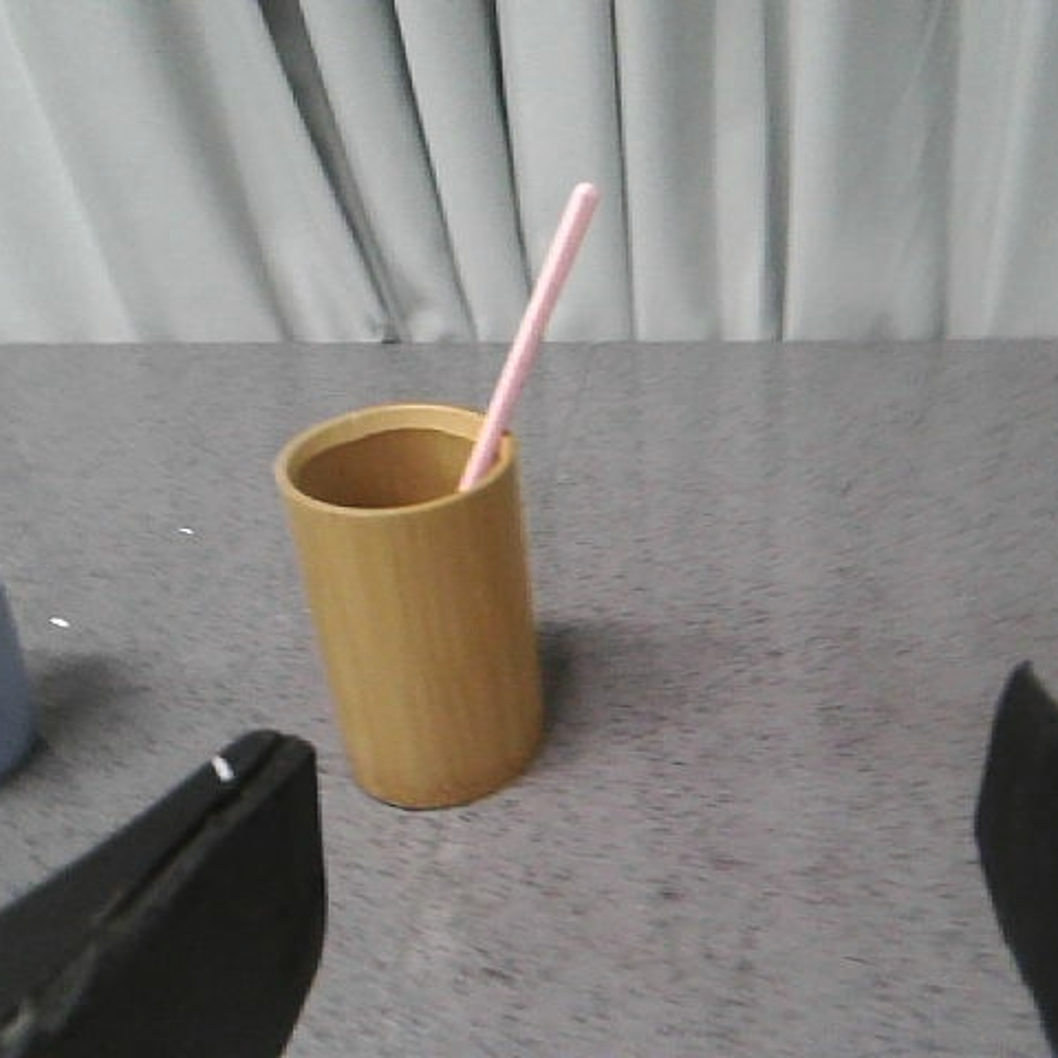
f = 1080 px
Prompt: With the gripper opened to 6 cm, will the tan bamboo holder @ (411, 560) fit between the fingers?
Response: no

